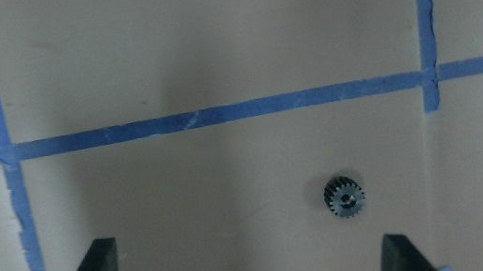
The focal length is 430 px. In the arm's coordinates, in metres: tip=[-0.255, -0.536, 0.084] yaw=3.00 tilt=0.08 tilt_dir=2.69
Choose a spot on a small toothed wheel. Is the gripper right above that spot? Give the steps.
Small toothed wheel: at (344, 195)
Where the gripper would land: (223, 168)
Offset right in the picture ~ 0.071 m
Offset up in the picture ~ -0.019 m
Picture right, in the arm's axes = (cos(yaw), sin(yaw)) = (cos(3.00), sin(3.00)) = (-0.990, 0.141)
Picture up, in the arm's axes = (-sin(yaw), cos(yaw)) = (-0.141, -0.990)
Move = offset right * picture right + offset up * picture up = 0.071 * (-0.990, 0.141) + (-0.019) * (-0.141, -0.990) = (-0.068, 0.029) m
New position = tip + move = (-0.255, -0.536) + (-0.068, 0.029) = (-0.323, -0.507) m
Distance to move = sqrt((-0.068)**2 + 0.029**2) = 0.074 m
Lined up (within 0.02 m)? 0.074 >= 0.02, so no
